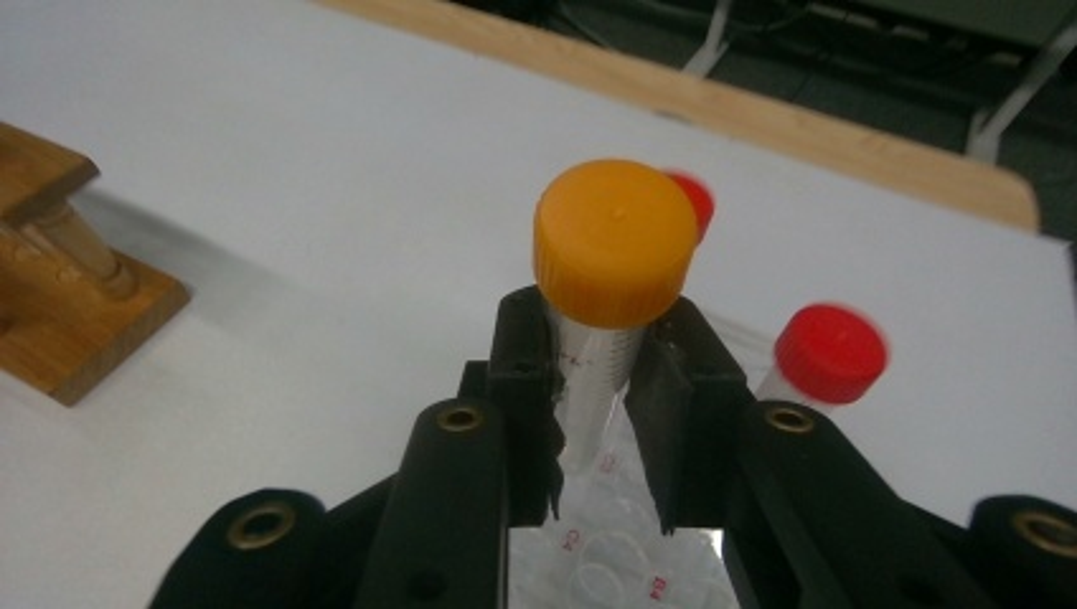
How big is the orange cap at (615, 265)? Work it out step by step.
Physical size ≈ 1.8 cm
Opposite edges: (615, 161), (615, 326)
Apparent size = 326 - 161 = 165 px
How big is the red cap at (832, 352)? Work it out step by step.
Physical size ≈ 2.1 cm
Opposite edges: (806, 392), (858, 313)
Apparent size = √((858 - 806)² + (392 - 313)²) = 95 px
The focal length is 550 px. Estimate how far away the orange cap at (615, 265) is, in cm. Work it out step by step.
Depth = focal length · physical size / apparent size = 550 · 1.8 / 165 = 6.0 cm
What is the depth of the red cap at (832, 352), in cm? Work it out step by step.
Depth = focal length · physical size / apparent size = 550 · 2.1 / 95 = 12.2 cm
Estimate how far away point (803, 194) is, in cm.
33.8
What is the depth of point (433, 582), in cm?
4.8
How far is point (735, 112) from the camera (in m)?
0.42
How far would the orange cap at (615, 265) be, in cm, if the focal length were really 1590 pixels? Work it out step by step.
Depth = focal length · physical size / apparent size = 1590 · 1.8 / 165 = 17.3 cm
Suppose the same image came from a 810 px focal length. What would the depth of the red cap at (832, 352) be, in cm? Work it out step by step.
Depth = focal length · physical size / apparent size = 810 · 2.1 / 95 = 17.9 cm
